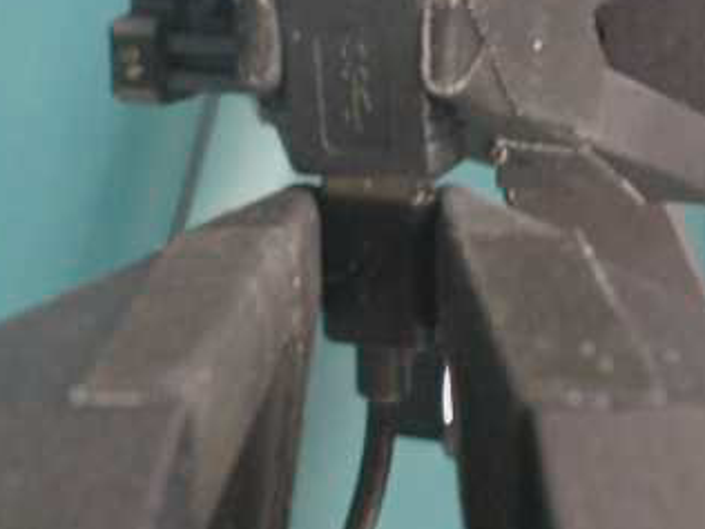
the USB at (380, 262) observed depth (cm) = 15.3
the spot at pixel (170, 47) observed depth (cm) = 19.3
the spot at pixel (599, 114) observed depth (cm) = 11.6
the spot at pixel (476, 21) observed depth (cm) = 9.9
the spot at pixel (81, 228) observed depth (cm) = 42.5
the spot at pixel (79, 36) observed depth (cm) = 40.1
